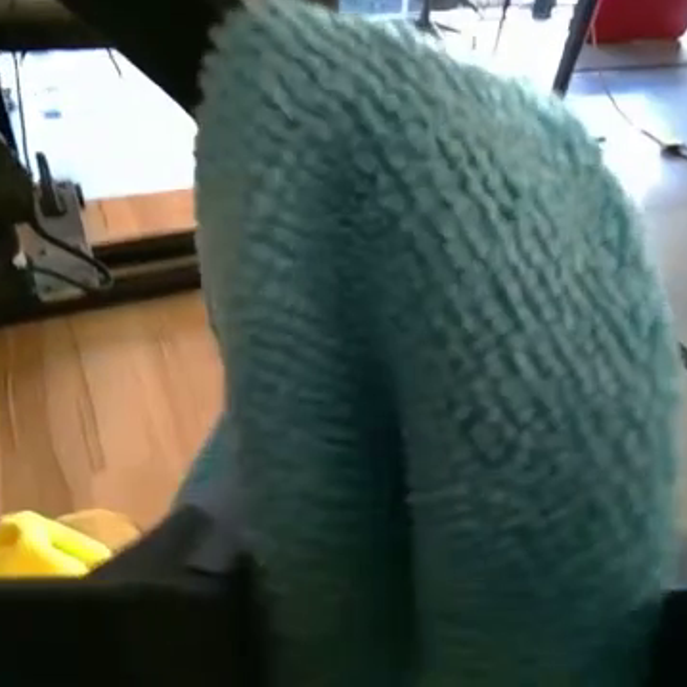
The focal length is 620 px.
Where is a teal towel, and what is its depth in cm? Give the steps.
Position in the image: (444, 437)
Edge pixels: (221, 345), (674, 345)
Size in pixels = 674 - 221 = 453 px
Actual size ≈ 4.5 cm
Depth = focal length * actual size / size in pixels = 620 * 4.5 / 453 = 6.2 cm
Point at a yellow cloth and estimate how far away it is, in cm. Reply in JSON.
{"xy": [37, 546], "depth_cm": 26.4}
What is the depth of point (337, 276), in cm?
6.1
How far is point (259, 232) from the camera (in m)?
0.062
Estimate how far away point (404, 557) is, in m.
0.067
